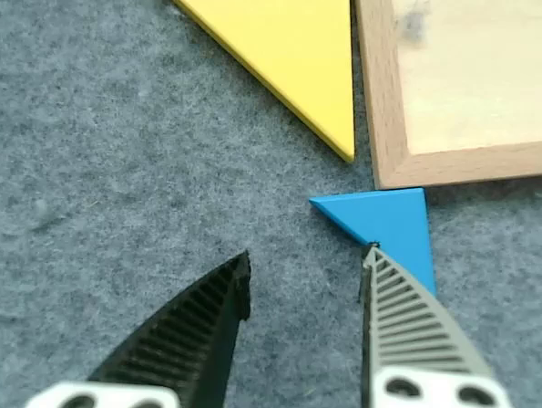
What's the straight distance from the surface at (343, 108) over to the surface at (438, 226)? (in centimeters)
Looks like 4.7 centimetres.
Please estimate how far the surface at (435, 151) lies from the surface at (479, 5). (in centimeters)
About 5.1 centimetres.
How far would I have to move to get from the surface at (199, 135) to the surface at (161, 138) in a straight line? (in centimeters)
Estimated: 1.3 centimetres.
